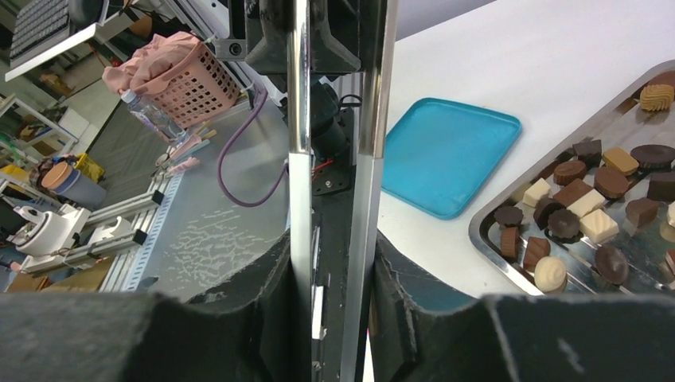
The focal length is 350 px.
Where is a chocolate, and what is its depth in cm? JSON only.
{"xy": [610, 258], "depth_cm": 32.2}
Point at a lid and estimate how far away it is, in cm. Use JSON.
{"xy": [55, 178], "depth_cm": 270.3}
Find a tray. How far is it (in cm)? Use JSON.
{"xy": [629, 127], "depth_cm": 40.3}
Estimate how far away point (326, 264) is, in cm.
49.0
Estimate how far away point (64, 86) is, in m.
4.546
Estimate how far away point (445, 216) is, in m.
0.443
